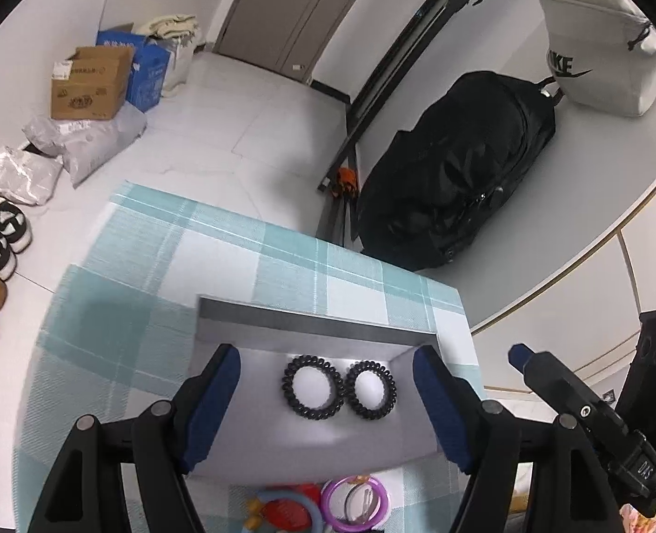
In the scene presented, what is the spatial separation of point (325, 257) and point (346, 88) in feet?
7.44

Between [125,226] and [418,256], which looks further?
[418,256]

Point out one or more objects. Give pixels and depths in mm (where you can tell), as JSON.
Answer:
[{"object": "black bag", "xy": [456, 171], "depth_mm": 390}, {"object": "purple bangle", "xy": [356, 503]}, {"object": "grey open box", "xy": [307, 322], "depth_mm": 177}, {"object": "teal checked cloth", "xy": [149, 268], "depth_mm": 195}]

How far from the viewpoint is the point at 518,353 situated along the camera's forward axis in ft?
0.57

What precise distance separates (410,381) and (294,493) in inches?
5.26

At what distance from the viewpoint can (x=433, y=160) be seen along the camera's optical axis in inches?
16.50

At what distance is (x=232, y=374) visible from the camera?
0.10 m

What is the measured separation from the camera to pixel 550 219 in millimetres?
344

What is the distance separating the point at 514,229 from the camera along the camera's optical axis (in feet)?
1.36

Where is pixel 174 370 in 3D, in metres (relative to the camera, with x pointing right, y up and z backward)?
(-0.104, -0.069, -0.164)

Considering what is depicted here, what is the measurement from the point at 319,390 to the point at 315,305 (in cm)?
8.0

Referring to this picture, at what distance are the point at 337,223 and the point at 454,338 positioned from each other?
751 millimetres

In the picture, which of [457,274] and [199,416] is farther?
[457,274]

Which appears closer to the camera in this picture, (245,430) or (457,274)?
(245,430)

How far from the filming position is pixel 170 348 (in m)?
0.17

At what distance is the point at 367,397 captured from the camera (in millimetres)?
221

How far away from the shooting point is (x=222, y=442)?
5.90 inches

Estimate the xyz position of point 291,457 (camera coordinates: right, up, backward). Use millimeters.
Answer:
(-25, -130, -163)
